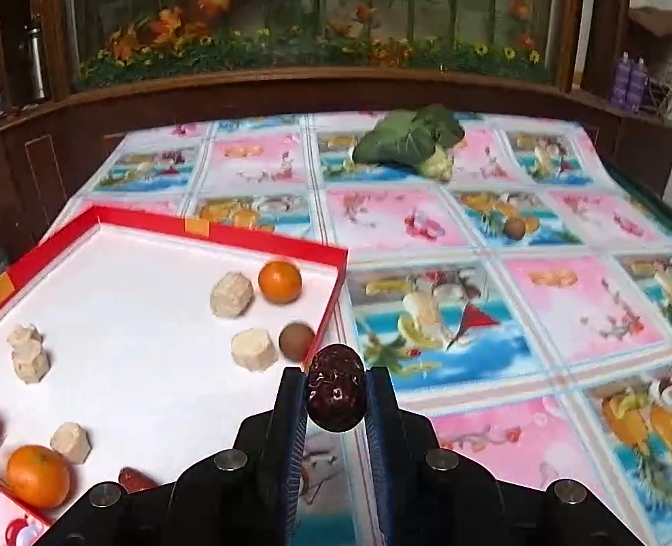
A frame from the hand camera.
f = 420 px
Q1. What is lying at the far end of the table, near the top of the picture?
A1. a leafy green vegetable

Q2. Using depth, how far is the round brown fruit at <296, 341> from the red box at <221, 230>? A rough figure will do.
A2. 15 cm.

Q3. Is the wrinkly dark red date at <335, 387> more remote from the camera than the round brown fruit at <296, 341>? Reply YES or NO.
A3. NO.

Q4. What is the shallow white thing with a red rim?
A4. It is a tray or shallow open box.

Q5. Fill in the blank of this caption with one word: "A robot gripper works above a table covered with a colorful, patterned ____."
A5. tablecloth

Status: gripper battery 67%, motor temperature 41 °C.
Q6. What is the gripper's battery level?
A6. The gripper's battery level is 67%.

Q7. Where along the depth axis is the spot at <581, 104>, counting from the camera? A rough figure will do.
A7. 134 cm.

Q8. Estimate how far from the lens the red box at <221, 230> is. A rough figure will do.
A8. 38 cm.

